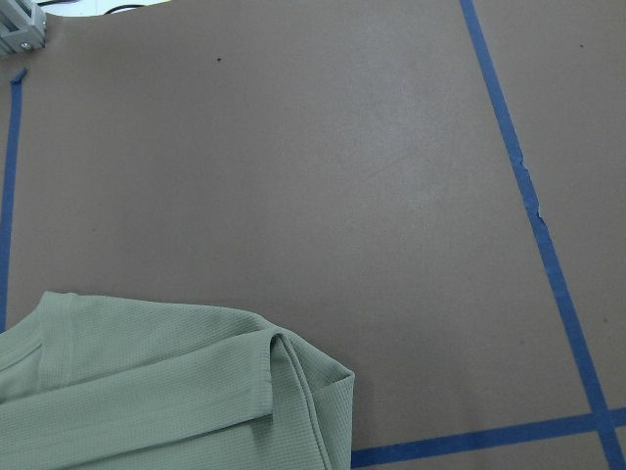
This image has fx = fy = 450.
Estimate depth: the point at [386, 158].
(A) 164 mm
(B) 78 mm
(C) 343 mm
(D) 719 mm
(C)

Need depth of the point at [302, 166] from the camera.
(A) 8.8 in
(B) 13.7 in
(B)

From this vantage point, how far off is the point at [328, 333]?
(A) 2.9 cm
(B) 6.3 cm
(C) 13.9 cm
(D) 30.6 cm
(D)

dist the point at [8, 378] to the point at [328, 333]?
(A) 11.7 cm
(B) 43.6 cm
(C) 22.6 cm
(C)

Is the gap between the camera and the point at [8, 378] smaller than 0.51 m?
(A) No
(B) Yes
(B)

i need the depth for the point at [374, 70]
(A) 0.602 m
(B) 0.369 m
(B)

